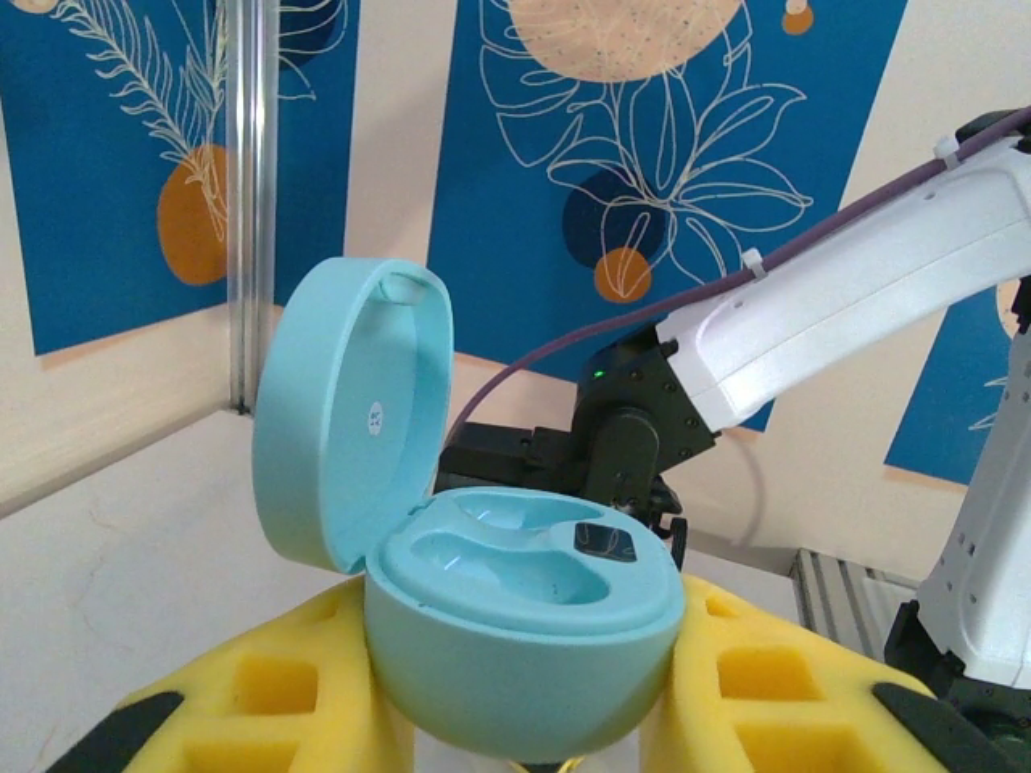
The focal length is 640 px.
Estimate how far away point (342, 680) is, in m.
0.065
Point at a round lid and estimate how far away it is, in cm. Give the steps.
Location: (348, 413)
Edges: (325, 567), (376, 259)
Apparent size = √((376 - 325)² + (567 - 259)²) = 312 px
Real size ≈ 3.8 cm
Depth = focal length × real size / apparent size = 640 × 3.8 / 312 = 7.8 cm
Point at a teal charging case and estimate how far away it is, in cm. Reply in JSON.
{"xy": [516, 620], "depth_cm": 6.3}
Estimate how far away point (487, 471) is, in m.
0.352
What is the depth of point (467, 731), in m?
0.066
